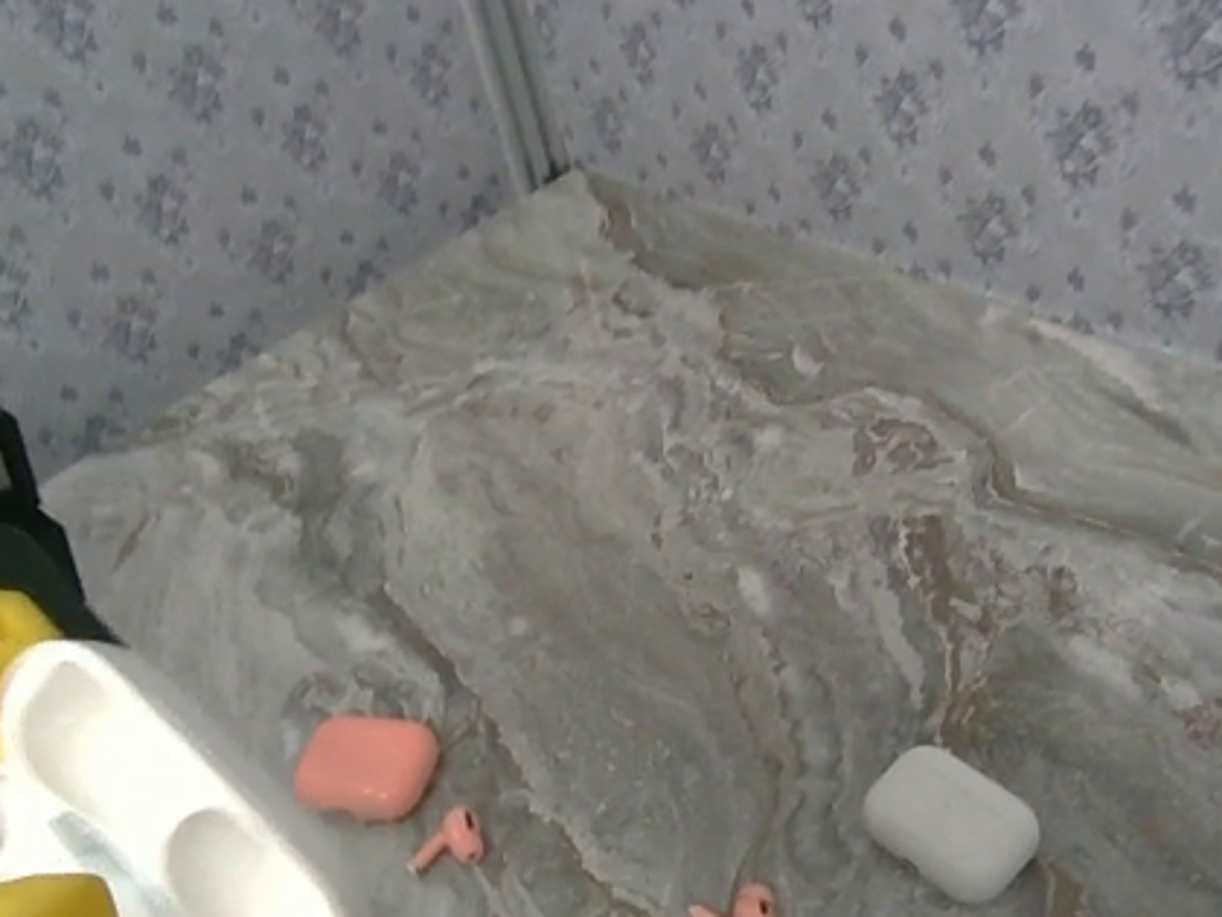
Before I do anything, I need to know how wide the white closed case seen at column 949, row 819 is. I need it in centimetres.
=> 5.8 centimetres or so.
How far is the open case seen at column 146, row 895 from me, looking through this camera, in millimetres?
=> 135 millimetres from the camera.
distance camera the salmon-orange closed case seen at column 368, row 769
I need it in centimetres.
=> About 47.4 centimetres.
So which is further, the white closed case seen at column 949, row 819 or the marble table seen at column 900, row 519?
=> The marble table is more distant.
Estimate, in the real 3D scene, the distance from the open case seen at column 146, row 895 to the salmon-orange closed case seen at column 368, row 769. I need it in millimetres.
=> It comes to 352 millimetres.
